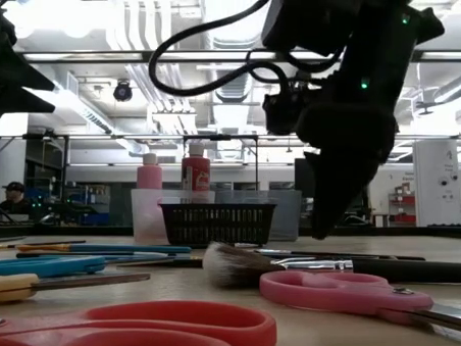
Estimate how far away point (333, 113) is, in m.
0.22
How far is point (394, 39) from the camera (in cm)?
27.1
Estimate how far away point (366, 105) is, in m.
0.27
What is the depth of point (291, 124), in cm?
31.0
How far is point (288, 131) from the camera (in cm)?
33.9
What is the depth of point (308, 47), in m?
0.28
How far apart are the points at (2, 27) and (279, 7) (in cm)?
40.1
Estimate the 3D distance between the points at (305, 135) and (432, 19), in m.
0.17
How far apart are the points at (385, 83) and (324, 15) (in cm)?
7.3
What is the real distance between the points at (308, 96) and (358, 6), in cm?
7.6
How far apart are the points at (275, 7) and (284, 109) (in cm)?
8.3
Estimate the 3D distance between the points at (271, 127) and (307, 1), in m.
0.10
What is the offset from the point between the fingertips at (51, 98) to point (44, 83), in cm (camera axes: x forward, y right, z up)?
-3.6, 0.9, 1.1
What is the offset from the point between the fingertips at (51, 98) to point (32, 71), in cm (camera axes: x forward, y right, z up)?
-4.3, -0.3, 2.3
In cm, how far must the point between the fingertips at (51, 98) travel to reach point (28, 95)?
5.2
